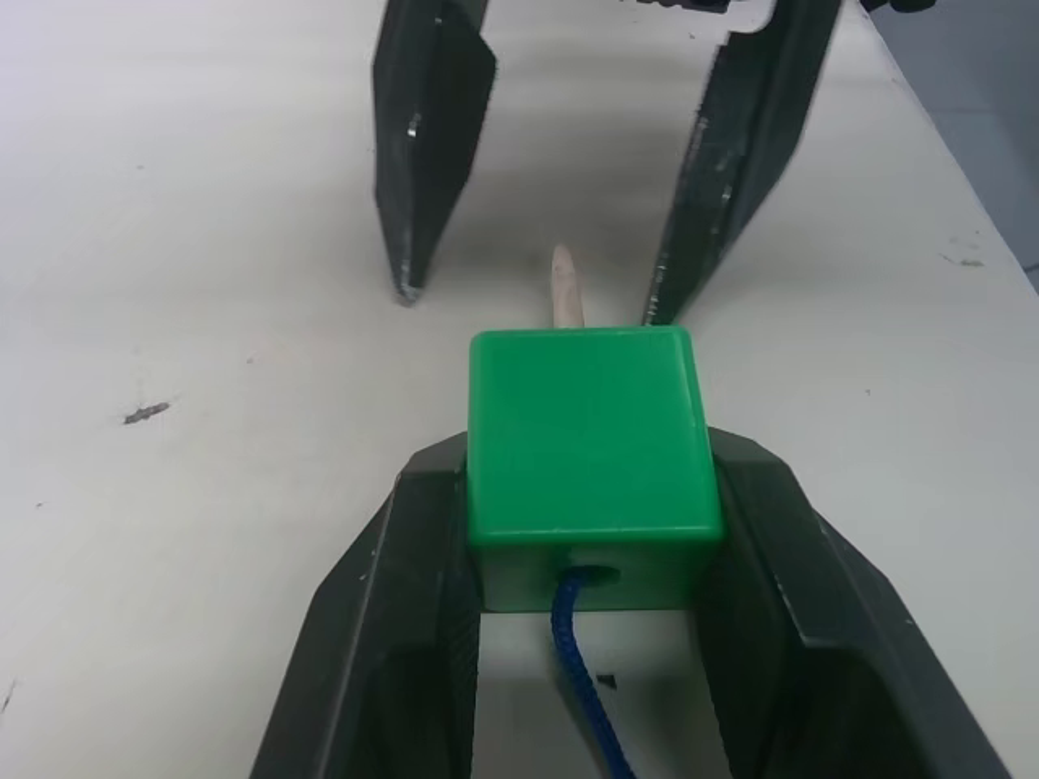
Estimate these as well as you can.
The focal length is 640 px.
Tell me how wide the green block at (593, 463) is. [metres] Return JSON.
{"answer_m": 0.029}
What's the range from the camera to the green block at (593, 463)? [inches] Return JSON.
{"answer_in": 2.9}
